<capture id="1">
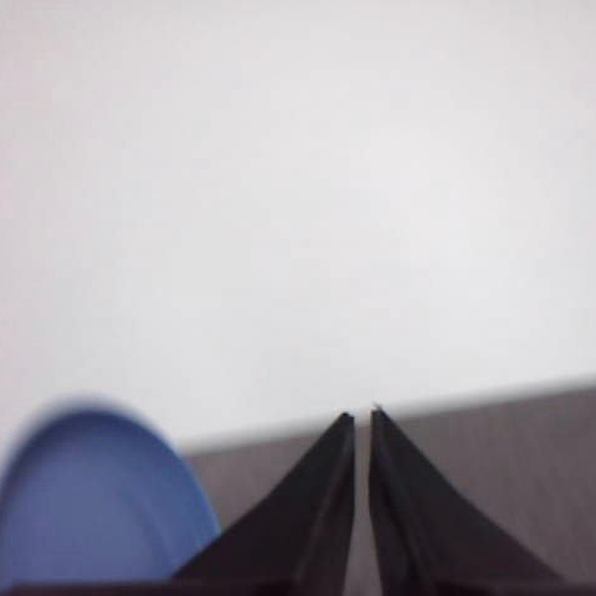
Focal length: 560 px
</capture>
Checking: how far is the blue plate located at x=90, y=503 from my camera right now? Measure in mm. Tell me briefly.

Depth: 345 millimetres.

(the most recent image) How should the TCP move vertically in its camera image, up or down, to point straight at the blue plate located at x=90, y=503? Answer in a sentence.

Nudge it down.

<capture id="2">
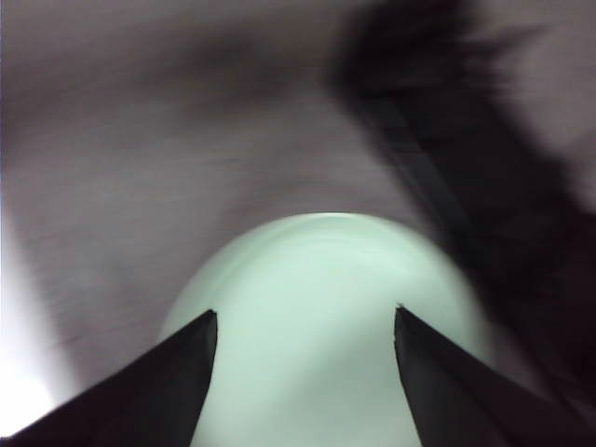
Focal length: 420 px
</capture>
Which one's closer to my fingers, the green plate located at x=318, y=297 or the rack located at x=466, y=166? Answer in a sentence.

The green plate — that one's closer.

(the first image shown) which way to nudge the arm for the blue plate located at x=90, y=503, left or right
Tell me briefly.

Left, as far as I can tell.

